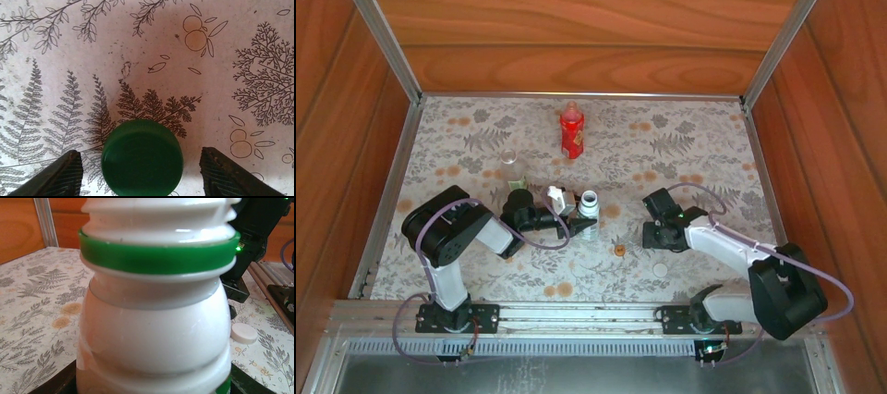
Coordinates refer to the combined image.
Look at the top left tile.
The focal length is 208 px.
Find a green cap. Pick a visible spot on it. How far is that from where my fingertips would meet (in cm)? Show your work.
Where the fingertips would meet: pixel (142, 159), depth ~ 9.6 cm
Green cap: pixel (141, 161), depth ~ 9.2 cm
Ahead = object depth - fingertip depth = 9.2 - 9.6 = -0.4 cm
Right of the fingertips ~ 0.0 cm
Down from the fingertips ~ -0.1 cm
Total distance = sqrt(ahead**2 + right**2 + down**2) = sqrt((-0.4)**2 + 0.0**2 + (-0.1)**2) = 0.4 cm
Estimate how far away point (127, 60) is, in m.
0.099
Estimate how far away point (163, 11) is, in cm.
9.4
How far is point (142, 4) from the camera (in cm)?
9.4
